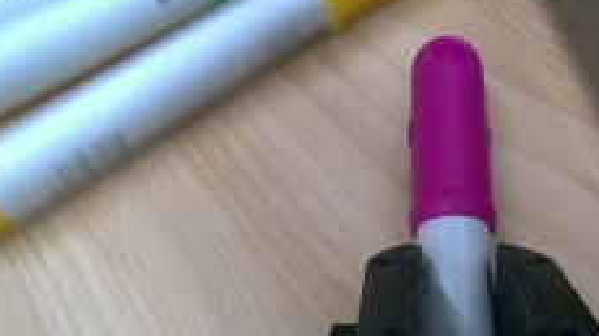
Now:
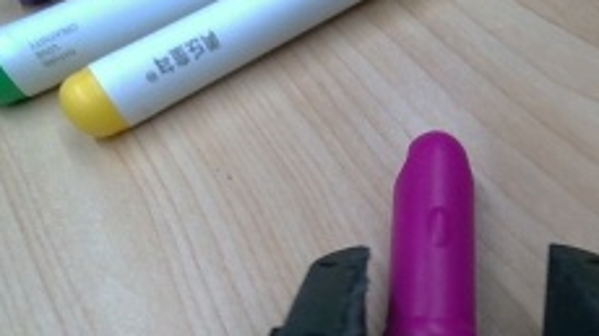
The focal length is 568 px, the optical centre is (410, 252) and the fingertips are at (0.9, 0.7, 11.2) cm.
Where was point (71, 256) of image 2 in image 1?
out of view
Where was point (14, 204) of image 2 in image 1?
out of view
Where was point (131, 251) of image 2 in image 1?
out of view
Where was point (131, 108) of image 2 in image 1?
[17, 210]
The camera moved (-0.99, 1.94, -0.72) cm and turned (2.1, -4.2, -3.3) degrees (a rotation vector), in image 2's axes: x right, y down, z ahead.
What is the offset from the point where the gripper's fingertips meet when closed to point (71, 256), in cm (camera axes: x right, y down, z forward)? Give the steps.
Same point in image 1: out of view, so can't triangulate
Depth: about 11.8 cm
Right of the camera = (x - centre x) * depth / focal length = (71 - 410) * 11.8 / 568 = -7.0 cm
Down from the camera = (y - centre y) * depth / focal length = (256 - 252) * 11.8 / 568 = 0.1 cm
From the fingertips = (right, down, depth) - fingertips = (-7.0, 0.1, 11.8) - (0.9, 0.7, 11.2) = (-7.9, -0.6, 0.6) cm
Between the fingers? no
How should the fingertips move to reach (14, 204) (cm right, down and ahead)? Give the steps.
Same point in image 1: out of view, so can't triangulate
Depth: about 12.4 cm
Right of the camera = (x - centre x) * depth / focal length = (14 - 410) * 12.4 / 568 = -8.6 cm
Down from the camera = (y - centre y) * depth / focal length = (204 - 252) * 12.4 / 568 = -1.0 cm
From the fingertips = (right, down, depth) - fingertips = (-8.6, -1.0, 12.4) - (0.9, 0.7, 11.2) = (-9.5, -1.7, 1.2) cm
Between the fingers? no
